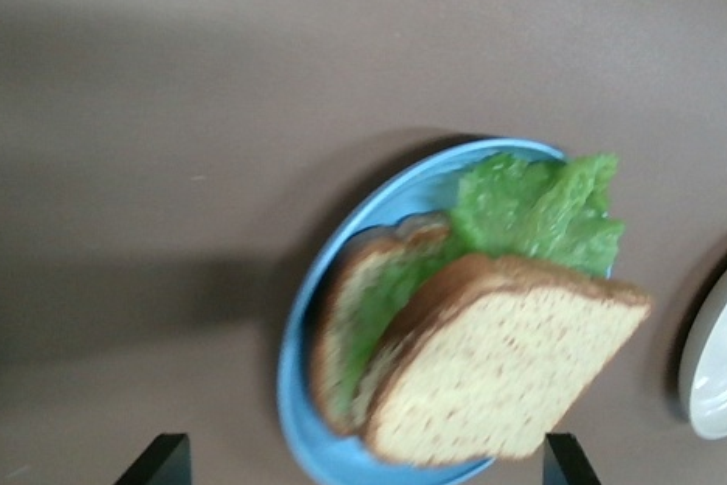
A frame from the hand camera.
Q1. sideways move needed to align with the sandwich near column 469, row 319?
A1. Right 4 cm

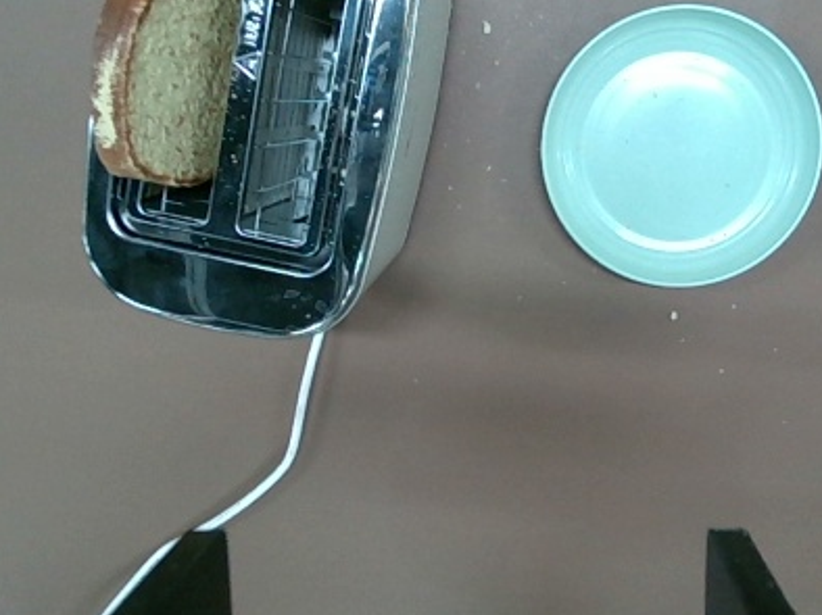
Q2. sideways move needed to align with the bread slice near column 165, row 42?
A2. Left 16 cm

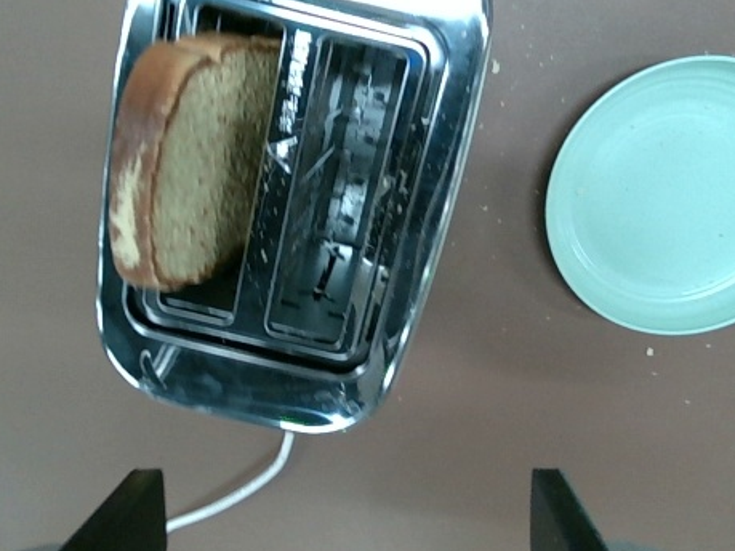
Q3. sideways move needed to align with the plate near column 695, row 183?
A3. Right 23 cm

